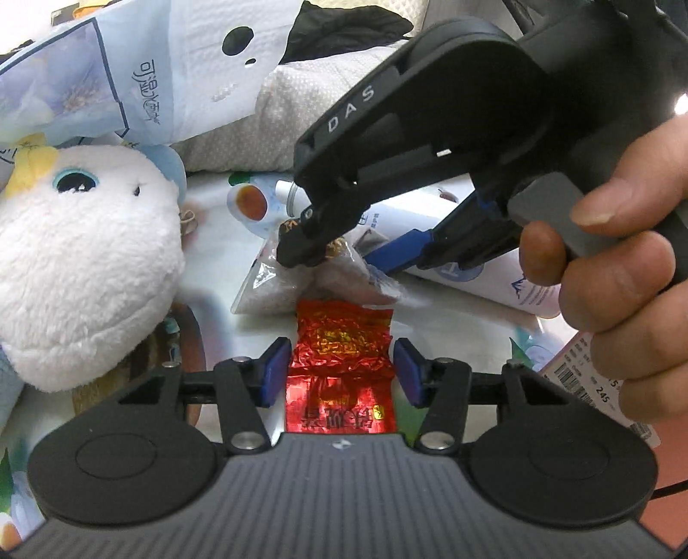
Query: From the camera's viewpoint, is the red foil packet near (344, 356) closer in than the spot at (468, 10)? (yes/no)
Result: Yes.
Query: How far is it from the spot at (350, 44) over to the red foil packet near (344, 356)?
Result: 488 millimeters.
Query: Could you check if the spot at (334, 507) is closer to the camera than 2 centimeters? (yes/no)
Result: No.
